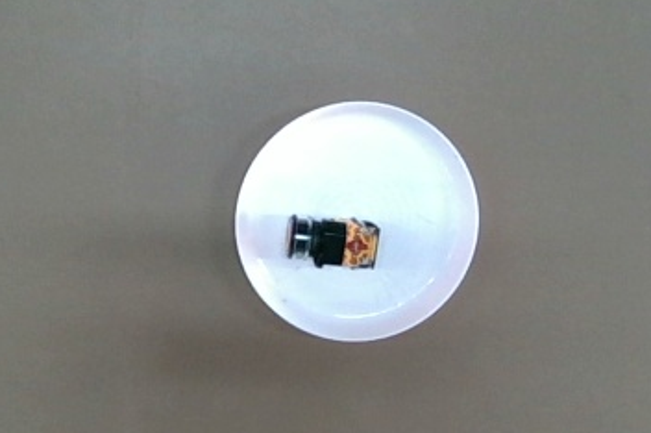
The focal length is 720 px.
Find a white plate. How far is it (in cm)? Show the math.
Pixel: (368, 161)
Edges: (271, 307), (443, 135)
Size in the image = sqrt((443 - 271)^2 + (307 - 135)^2) = 243 px
Physical size ≈ 18.5 cm
Depth = focal length * physical size / size in the image = 720 * 18.5 / 243 = 54.8 cm
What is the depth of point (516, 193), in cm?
55.9
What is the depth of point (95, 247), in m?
0.566
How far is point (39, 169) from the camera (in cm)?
55.6
